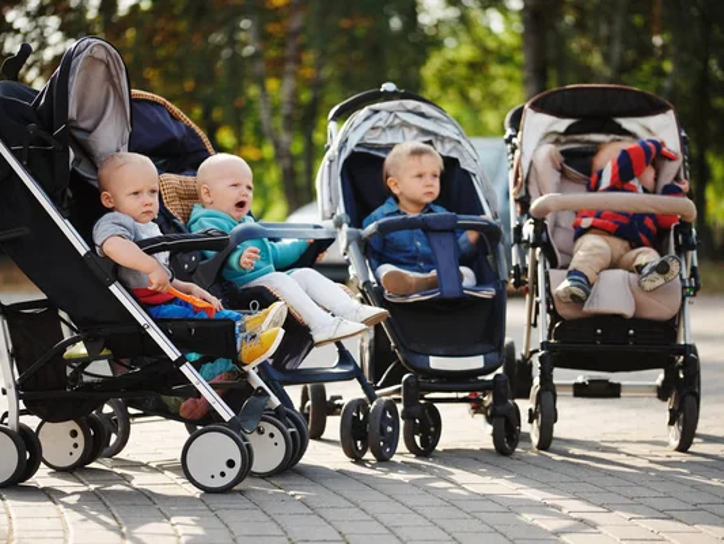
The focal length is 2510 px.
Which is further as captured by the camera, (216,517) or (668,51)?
(668,51)

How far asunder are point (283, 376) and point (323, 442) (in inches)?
70.4

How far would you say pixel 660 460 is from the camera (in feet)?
39.6

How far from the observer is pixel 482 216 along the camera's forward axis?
12.6m

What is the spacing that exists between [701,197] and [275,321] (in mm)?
33007

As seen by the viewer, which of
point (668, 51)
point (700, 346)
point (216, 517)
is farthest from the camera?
point (668, 51)

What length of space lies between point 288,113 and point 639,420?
27.7m

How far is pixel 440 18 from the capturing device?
48.0 meters

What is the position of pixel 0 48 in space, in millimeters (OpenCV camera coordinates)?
(-5828, -3604, 40494)

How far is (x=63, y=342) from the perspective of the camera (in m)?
10.3

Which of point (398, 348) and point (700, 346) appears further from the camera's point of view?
point (700, 346)

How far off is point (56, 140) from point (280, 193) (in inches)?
2205

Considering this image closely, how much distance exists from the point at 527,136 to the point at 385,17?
25563 mm

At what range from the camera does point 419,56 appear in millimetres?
39957

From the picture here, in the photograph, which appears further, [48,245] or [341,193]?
[341,193]

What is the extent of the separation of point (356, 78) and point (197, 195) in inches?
1114

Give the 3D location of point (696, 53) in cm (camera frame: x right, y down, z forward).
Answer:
(510, -333, 3839)

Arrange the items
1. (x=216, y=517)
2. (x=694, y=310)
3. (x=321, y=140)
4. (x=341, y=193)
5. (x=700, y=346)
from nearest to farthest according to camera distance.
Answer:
1. (x=216, y=517)
2. (x=341, y=193)
3. (x=700, y=346)
4. (x=694, y=310)
5. (x=321, y=140)

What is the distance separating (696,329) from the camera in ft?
80.6

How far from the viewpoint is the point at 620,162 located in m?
13.7

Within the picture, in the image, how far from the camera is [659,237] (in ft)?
45.3

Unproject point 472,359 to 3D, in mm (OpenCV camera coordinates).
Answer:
(531, 422, 12122)

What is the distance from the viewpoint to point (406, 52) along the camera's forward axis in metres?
39.8
